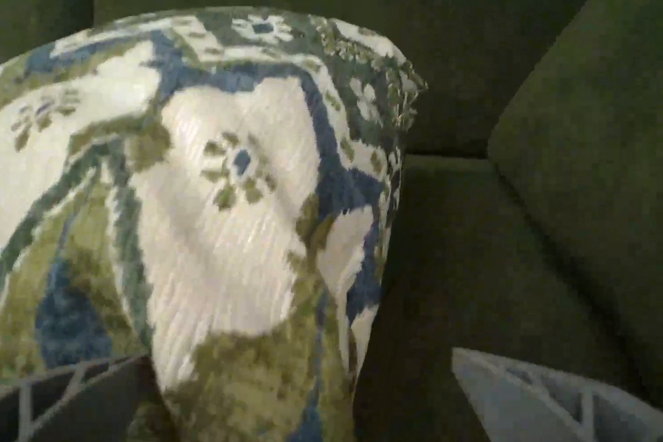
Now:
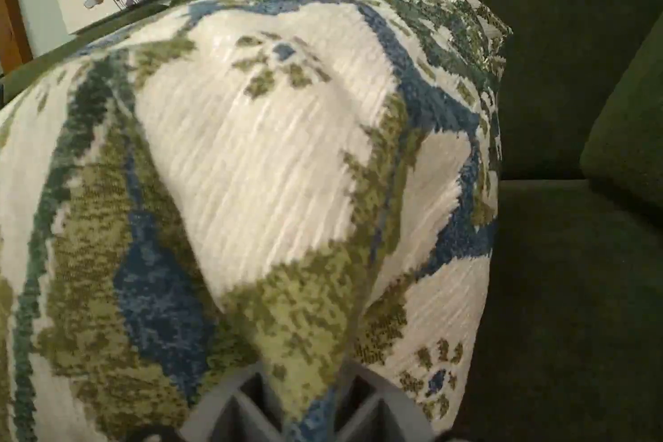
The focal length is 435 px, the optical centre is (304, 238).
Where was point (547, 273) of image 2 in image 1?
[424, 271]
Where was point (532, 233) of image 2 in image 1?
[424, 224]
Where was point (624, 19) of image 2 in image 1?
[551, 3]
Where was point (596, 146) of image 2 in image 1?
[500, 137]
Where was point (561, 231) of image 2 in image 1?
[450, 225]
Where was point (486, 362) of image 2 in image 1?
hidden
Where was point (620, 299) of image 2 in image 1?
[479, 306]
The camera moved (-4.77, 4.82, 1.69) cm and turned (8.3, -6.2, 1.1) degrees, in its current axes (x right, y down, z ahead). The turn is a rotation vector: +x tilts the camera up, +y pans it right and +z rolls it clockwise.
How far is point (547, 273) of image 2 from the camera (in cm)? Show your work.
In image 1: (424, 271)
Lens distortion: too large to triangulate
Estimated depth: about 31.8 cm
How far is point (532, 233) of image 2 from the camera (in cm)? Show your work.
In image 1: (424, 224)
Lens distortion: too large to triangulate
Estimated depth: about 39.0 cm
